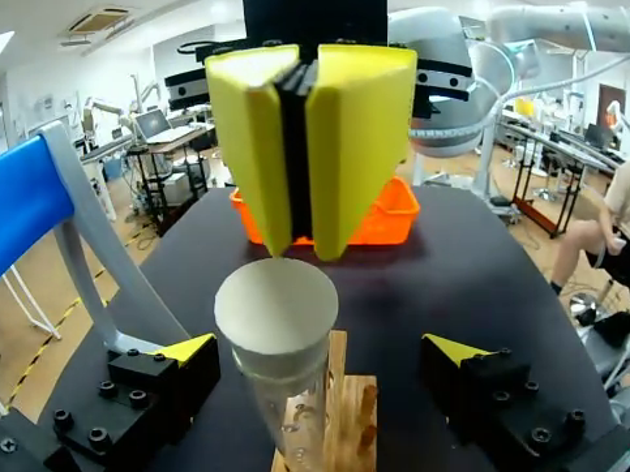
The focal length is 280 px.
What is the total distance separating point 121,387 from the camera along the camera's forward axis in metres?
0.056

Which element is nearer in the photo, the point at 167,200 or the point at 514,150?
the point at 167,200

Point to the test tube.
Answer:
(278,343)

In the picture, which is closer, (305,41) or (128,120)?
(305,41)

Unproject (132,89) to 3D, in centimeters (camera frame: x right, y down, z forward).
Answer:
(-376.5, -302.7, 418.7)

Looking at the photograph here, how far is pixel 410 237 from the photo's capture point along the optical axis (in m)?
0.455

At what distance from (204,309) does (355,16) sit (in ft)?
1.161

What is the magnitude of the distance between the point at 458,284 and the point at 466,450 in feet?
0.762

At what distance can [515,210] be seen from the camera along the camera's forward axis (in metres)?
1.849

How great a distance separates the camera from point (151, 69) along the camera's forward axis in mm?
4594

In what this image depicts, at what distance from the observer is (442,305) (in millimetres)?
320

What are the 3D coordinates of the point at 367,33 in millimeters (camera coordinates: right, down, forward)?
(22, -87, 94)

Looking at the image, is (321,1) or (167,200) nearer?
(321,1)

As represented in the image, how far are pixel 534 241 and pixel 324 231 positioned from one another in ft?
7.574

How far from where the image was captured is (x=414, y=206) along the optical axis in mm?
415

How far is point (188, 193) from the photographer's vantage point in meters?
2.412

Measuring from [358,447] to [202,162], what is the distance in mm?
2806

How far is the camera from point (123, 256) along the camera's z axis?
0.588 ft
